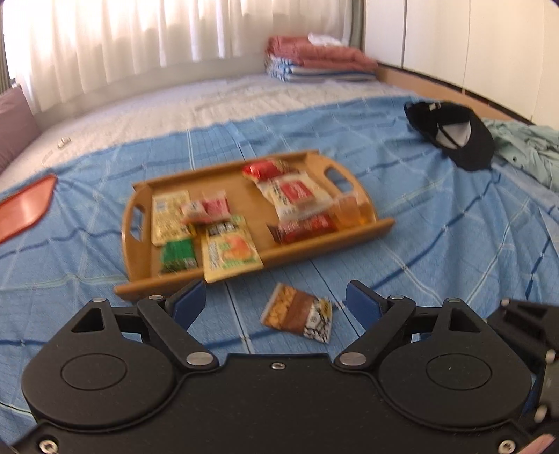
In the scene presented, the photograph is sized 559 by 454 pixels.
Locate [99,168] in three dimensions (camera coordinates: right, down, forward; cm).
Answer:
(-44.8, -12.8, 53.4)

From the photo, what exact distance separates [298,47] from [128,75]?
0.96m

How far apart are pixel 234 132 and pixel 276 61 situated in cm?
97.4

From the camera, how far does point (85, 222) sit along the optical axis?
376mm

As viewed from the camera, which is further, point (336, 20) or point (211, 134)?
point (336, 20)

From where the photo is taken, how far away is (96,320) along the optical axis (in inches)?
2.87

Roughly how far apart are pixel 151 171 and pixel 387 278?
487mm

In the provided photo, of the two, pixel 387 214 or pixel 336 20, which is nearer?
pixel 387 214

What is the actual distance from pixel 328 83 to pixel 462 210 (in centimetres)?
103.9

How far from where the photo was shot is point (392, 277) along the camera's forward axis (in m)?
0.30

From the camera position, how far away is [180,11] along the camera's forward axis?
1.03m

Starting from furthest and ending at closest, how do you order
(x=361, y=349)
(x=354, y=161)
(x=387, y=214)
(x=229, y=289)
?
(x=354, y=161), (x=387, y=214), (x=229, y=289), (x=361, y=349)

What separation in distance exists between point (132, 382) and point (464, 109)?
815 millimetres

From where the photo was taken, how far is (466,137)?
57.2cm

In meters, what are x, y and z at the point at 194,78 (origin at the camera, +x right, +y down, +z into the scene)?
(-0.497, -0.838, 1.327)

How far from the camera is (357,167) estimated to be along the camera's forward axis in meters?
0.51

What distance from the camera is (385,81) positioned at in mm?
1282

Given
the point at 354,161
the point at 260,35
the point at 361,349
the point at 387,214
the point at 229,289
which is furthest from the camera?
the point at 260,35

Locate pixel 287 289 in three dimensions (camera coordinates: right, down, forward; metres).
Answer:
(0.010, 0.077, 0.283)

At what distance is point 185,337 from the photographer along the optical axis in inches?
2.69

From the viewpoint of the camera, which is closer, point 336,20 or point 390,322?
point 390,322

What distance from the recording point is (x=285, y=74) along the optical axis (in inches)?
48.21

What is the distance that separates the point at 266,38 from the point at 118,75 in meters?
0.92
